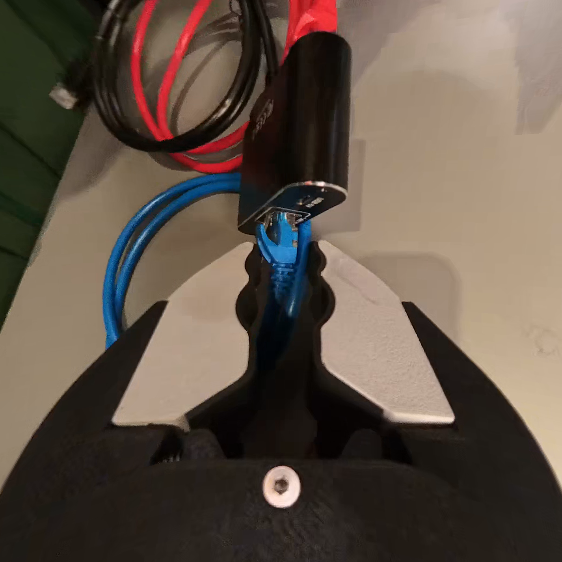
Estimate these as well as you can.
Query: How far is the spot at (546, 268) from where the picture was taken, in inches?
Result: 5.0 in
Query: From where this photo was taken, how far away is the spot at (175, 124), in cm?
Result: 22.4 cm
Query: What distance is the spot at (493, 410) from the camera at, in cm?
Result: 6.5 cm
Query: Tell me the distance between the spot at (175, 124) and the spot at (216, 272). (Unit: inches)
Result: 6.6 in
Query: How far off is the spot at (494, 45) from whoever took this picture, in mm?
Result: 155 mm
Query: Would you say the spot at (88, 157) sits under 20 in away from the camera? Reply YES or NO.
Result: YES
